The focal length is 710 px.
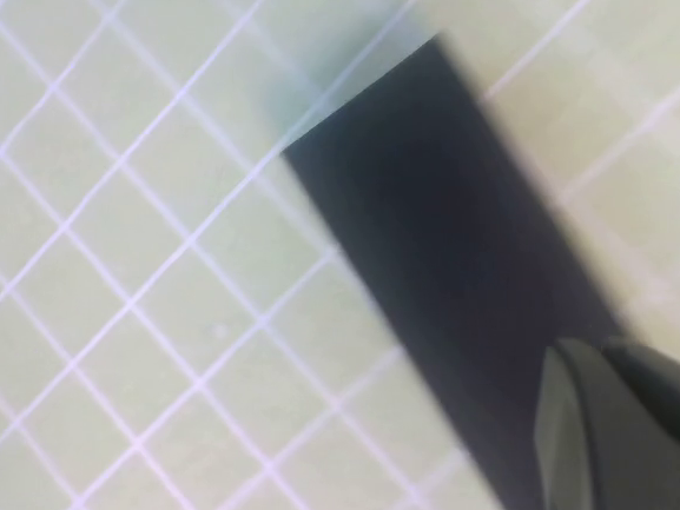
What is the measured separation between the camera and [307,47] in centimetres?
32.2

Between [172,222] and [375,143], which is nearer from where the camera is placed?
[375,143]

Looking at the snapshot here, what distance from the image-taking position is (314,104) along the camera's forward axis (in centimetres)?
32.2

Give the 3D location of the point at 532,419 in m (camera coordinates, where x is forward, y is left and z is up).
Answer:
(0.254, -0.068, -0.058)

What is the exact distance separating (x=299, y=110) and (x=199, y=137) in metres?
0.050

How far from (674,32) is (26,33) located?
29.7cm

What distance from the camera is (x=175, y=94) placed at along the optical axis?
0.339m

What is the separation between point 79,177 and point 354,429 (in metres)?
0.181

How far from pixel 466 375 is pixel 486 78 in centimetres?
12.6

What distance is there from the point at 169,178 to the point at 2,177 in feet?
0.292

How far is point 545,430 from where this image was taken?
116 millimetres

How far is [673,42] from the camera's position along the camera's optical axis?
0.285m

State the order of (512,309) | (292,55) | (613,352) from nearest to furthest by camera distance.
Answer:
(613,352), (512,309), (292,55)

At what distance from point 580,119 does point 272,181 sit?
13.4cm

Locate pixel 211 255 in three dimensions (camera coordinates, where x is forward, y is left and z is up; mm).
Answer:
(335, 60, 0)

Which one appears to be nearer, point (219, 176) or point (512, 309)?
point (512, 309)

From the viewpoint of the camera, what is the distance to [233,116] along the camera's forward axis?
33.2 cm

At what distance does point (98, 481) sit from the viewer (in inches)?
13.13

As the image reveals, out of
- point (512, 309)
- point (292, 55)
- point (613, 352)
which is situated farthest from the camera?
point (292, 55)

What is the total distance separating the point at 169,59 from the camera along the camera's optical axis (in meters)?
0.339

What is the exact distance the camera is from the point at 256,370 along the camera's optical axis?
0.322 meters

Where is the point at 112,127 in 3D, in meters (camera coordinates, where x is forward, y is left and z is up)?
(0.347, 0.110, 0.062)
